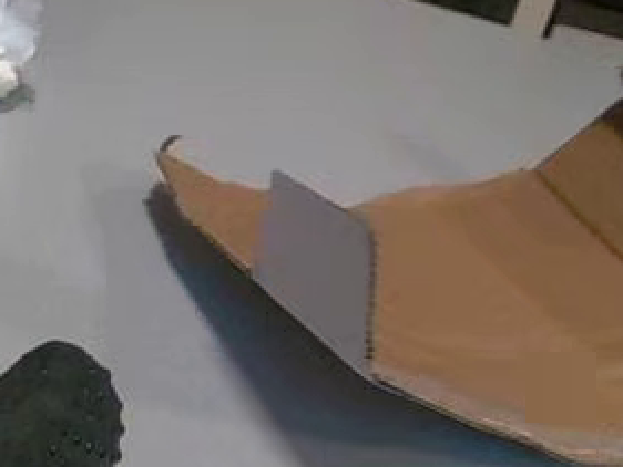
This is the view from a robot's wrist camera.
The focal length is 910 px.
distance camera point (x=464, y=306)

27.8 centimetres

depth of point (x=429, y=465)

20.3 centimetres

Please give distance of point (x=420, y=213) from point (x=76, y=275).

13.4 centimetres

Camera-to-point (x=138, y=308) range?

23.0 centimetres

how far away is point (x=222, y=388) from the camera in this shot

21.0 centimetres

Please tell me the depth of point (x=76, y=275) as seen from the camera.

23.7 centimetres

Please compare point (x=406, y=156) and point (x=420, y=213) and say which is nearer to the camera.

point (x=420, y=213)

